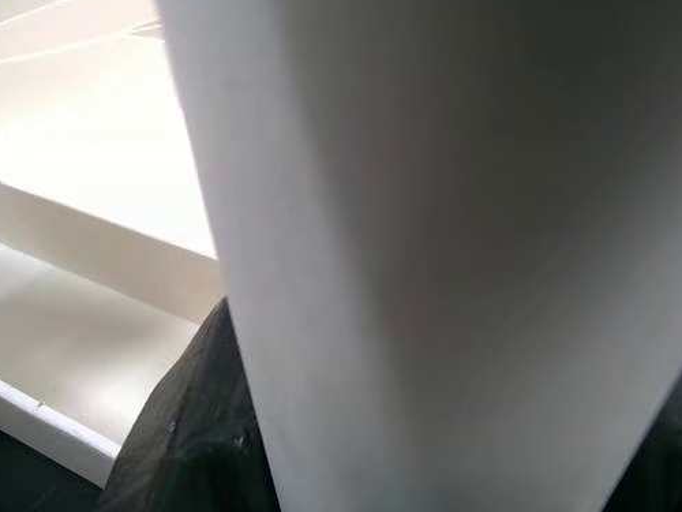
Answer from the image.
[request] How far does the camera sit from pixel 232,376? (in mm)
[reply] It's roughly 65 millimeters from the lens.
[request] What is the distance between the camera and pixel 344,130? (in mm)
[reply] Close to 51 millimeters.
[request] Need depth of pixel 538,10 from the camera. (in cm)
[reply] Somewhere near 4.1 centimeters.
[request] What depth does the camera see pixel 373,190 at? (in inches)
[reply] The depth is 2.0 inches.
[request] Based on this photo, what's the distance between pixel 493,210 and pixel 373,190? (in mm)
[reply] About 11 millimeters.
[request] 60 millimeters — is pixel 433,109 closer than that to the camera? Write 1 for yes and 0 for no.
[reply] 1
